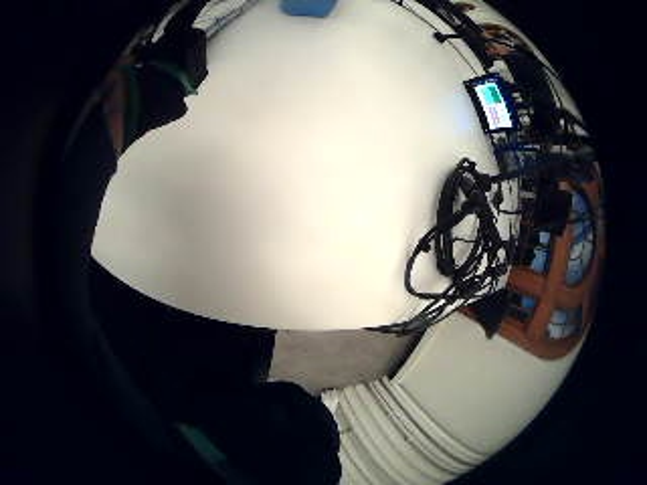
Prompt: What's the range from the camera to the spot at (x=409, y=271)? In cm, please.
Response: 12.8 cm.

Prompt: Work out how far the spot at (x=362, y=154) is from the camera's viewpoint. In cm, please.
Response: Somewhere near 10.4 cm.

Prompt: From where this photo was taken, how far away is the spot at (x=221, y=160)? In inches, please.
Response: 3.0 in, roughly.

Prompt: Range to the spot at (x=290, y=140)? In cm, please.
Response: I'd estimate 8.7 cm.

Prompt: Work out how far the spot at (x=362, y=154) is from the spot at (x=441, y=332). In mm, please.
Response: I get 1414 mm.

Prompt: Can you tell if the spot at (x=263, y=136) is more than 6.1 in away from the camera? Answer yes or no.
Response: no

